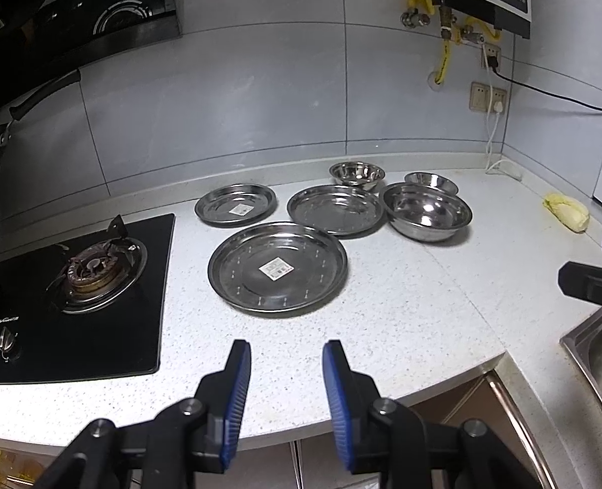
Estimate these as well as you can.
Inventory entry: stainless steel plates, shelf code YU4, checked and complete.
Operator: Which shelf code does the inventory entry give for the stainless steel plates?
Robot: The shelf code for the stainless steel plates is YU4.
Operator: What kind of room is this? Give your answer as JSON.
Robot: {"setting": "kitchen"}
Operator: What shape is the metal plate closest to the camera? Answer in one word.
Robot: Round
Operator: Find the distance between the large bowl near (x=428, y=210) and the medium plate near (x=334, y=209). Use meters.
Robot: 0.196 meters
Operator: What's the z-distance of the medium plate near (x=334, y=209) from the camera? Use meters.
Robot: 0.632 meters
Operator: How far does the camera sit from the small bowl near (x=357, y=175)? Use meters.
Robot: 0.733 meters
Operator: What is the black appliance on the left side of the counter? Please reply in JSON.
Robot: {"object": "gas stove"}
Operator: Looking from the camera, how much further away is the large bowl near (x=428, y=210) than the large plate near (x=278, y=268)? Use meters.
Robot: 0.107 meters
